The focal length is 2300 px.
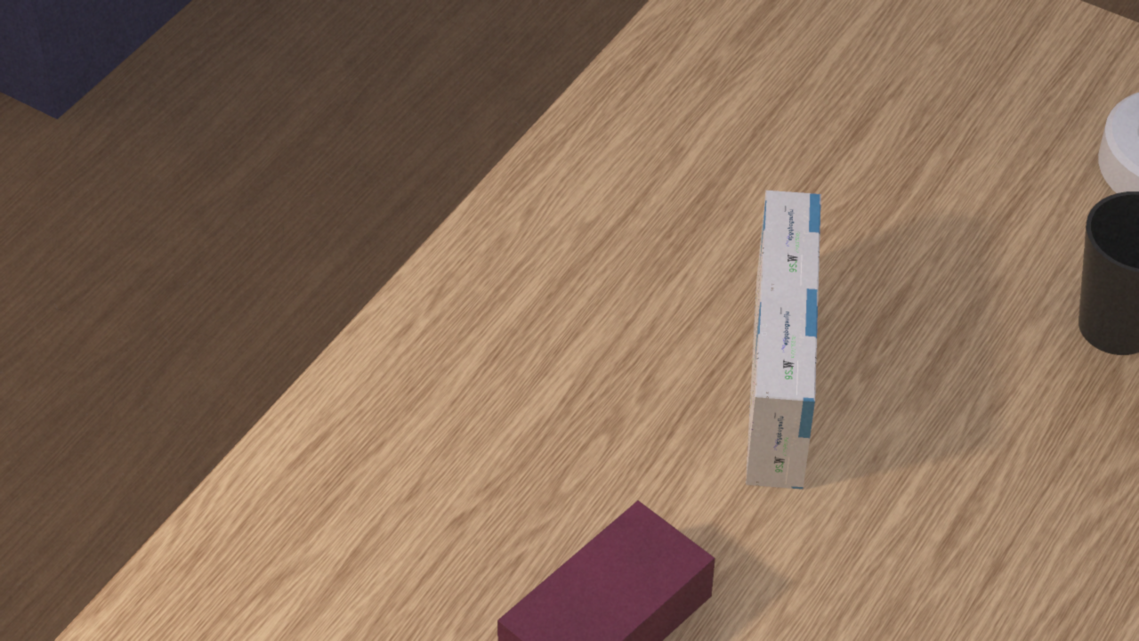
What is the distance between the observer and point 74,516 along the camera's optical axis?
2.325 m

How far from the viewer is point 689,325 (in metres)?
1.534

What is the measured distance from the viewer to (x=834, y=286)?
1559mm

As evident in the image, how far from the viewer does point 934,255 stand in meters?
1.578

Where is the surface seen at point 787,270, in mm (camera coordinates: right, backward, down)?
(138, -1448, -32)

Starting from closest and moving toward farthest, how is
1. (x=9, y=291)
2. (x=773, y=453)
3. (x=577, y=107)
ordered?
1. (x=773, y=453)
2. (x=577, y=107)
3. (x=9, y=291)

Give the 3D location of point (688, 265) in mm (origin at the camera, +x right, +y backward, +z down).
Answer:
(81, -1570, -37)

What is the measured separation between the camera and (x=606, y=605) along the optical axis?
4.382 ft

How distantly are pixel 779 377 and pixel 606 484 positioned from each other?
0.448ft

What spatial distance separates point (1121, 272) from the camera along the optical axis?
145.1cm

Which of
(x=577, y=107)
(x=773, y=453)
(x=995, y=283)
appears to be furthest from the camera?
(x=577, y=107)

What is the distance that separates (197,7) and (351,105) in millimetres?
266

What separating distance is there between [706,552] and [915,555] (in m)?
0.141

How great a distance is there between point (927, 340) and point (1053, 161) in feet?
0.659

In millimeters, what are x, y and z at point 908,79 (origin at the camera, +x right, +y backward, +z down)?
(250, -1696, -178)

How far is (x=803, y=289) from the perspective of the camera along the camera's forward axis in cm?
143.7

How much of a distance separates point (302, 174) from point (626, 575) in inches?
54.44

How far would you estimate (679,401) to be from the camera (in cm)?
149.1

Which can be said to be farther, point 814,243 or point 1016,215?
point 1016,215

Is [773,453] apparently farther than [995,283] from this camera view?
No

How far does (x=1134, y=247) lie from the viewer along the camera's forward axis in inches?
59.76

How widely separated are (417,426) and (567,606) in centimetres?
19.6
